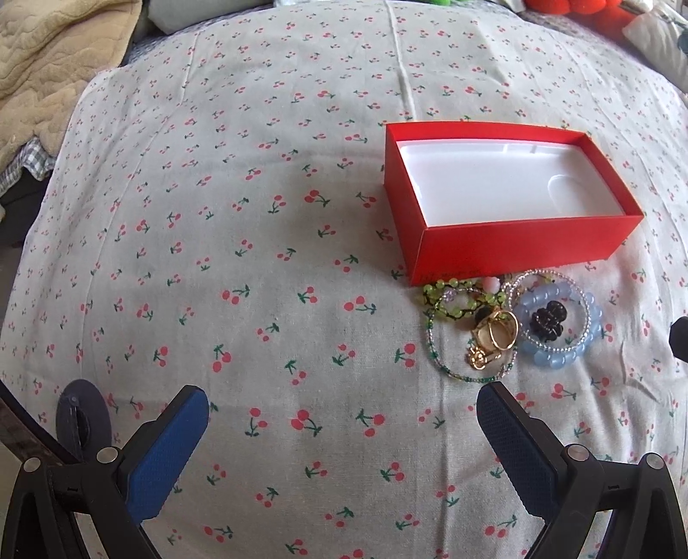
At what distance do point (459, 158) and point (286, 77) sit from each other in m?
0.25

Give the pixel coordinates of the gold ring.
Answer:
(499,331)

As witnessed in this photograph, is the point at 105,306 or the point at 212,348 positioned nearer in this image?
the point at 212,348

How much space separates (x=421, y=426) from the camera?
0.16 m

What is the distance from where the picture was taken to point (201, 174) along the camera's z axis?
10.11 inches

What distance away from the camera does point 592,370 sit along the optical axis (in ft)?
0.52

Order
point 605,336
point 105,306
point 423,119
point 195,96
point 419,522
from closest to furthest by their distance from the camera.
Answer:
point 419,522
point 605,336
point 105,306
point 423,119
point 195,96

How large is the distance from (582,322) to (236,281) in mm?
245

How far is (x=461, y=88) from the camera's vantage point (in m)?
0.28

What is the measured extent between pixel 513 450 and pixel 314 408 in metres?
0.12

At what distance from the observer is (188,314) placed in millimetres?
199

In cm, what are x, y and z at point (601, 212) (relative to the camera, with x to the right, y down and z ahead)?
(19.4, -5.8, 17.5)

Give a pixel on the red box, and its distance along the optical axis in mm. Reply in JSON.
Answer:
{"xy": [516, 254], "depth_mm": 176}

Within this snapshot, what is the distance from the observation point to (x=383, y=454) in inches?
5.96

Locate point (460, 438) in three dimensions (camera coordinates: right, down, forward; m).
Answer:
(0.064, 0.082, 0.151)

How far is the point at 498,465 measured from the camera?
138 mm

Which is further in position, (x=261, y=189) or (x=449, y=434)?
(x=261, y=189)

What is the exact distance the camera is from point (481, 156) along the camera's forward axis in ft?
0.65

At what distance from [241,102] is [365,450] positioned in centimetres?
36.0
